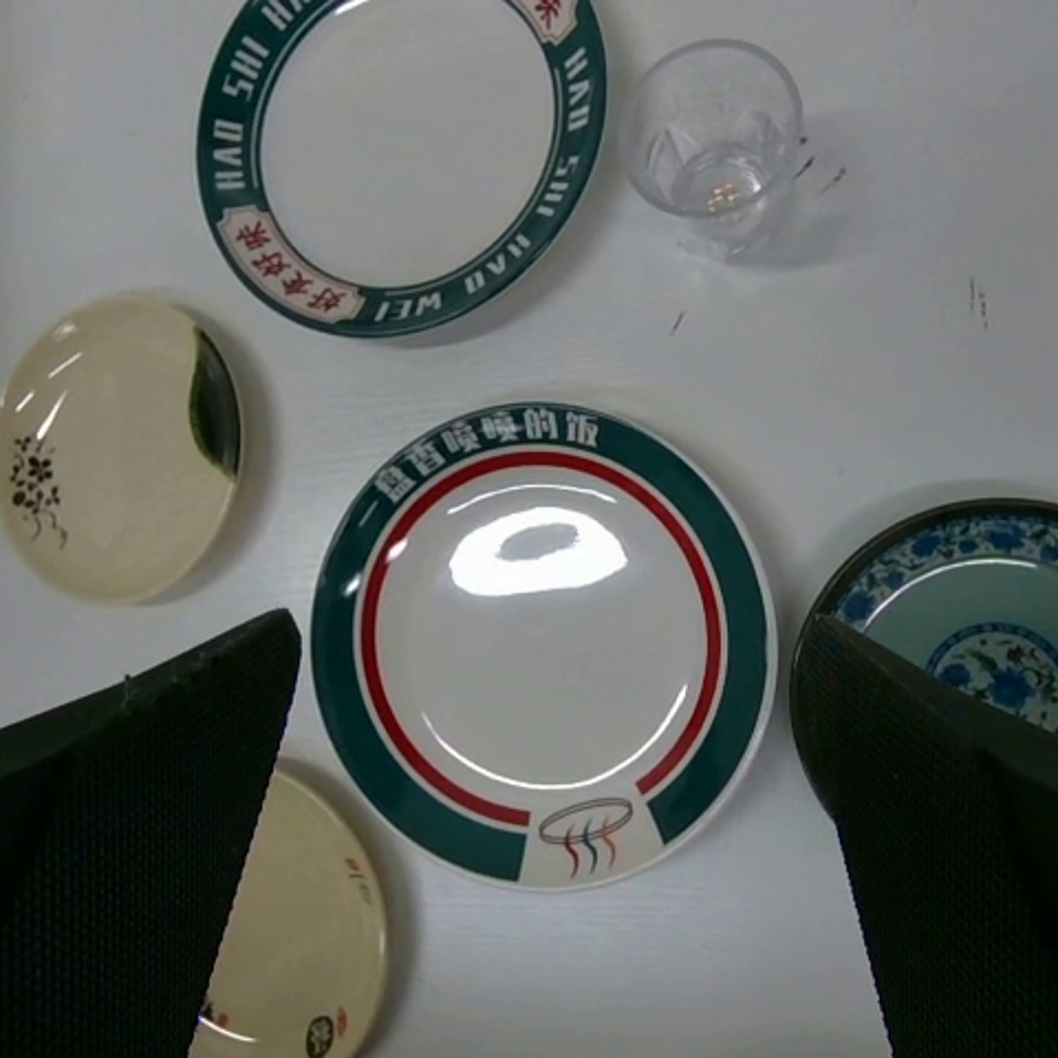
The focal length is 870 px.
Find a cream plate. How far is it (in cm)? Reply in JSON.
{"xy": [113, 441], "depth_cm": 43.3}
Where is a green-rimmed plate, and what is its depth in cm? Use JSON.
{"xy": [545, 649], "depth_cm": 36.9}
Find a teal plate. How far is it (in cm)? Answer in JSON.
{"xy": [1030, 605], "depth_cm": 32.2}
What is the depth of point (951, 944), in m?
0.09
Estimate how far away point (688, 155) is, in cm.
36.5
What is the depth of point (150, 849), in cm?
10.1
